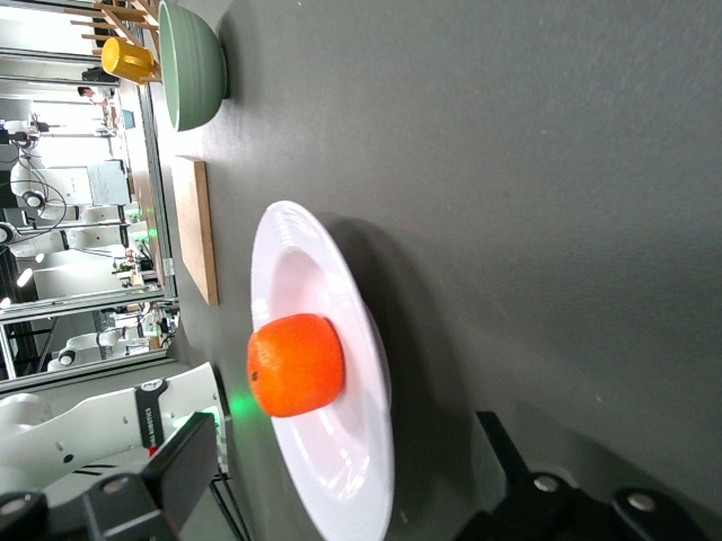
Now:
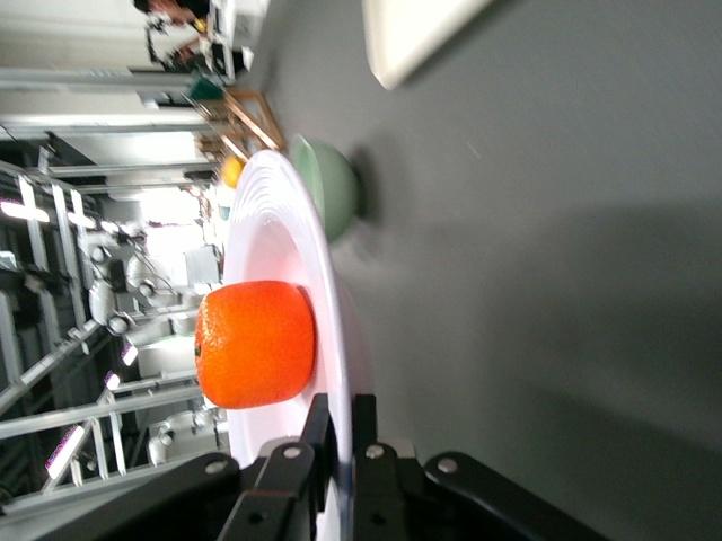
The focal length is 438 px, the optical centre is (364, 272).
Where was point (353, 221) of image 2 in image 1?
[222, 101]
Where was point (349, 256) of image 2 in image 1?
[218, 137]
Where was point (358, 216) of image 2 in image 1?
[225, 95]
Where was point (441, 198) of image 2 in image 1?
[280, 59]
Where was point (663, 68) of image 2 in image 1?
out of view
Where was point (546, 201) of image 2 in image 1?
[346, 44]
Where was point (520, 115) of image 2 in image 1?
out of view
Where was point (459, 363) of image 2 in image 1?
hidden
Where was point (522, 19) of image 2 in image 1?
out of view
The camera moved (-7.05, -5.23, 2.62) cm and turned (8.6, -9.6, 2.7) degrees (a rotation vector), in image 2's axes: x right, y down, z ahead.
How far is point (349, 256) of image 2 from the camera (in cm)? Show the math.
In image 1: (218, 137)
Lens distortion: small
Corrected for the turn = (218, 137) rotated by (-8.6, 9.6, -2.7) degrees = (295, 215)
Shift in x = 295 - 349 = -54 px
Pixels from centre = 295 - 364 = -69 px
Depth = (focal length * move right - pixels from centre * move ahead) / shift = (438 * (-7.05) - (-69) * 2.62) / (-54) = (-3087.9 - (-180.78)) / (-54) = -2907.12 / (-54) = 53.8 cm
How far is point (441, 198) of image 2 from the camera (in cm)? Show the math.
In image 1: (280, 59)
Lens distortion: small
Corrected for the turn = (280, 59) rotated by (-8.6, 9.6, -2.7) degrees = (349, 141)
Shift in x = 349 - 441 = -92 px
Pixels from centre = 349 - 364 = -15 px
Depth = (focal length * move right - pixels from centre * move ahead) / shift = (438 * (-7.05) - (-15) * 2.62) / (-92) = (-3087.9 - (-39.3)) / (-92) = -3048.6 / (-92) = 33.1 cm
